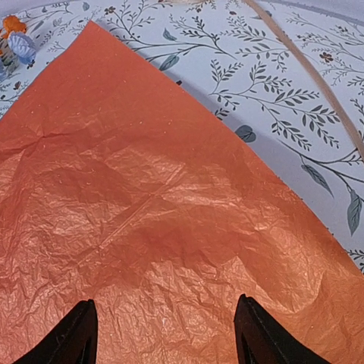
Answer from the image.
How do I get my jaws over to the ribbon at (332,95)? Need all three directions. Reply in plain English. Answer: 17.2 centimeters to the right, 7.5 centimeters up and 16.7 centimeters forward to reach the ribbon at (332,95).
